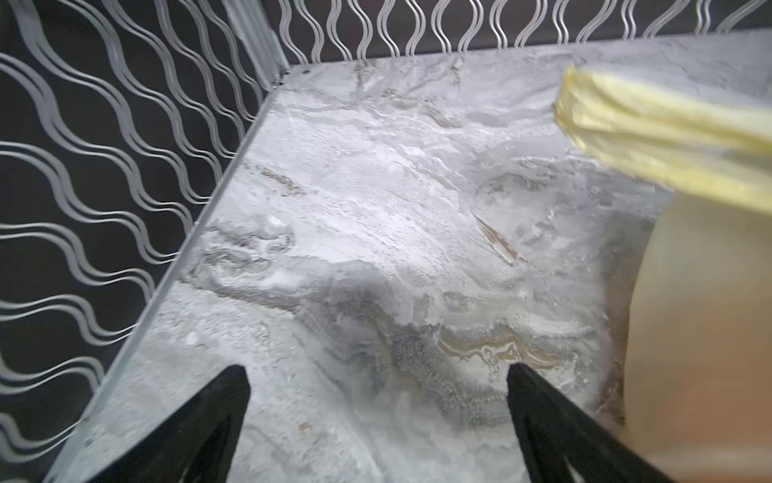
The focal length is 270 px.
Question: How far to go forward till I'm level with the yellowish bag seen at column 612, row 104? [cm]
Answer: It's 5.0 cm.

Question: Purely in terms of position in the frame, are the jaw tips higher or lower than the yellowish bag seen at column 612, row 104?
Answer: In the frame, the jaw tips appear lower than the yellowish bag seen at column 612, row 104.

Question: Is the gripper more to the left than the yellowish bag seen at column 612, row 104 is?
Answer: yes

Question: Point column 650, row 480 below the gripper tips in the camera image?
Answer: Yes.

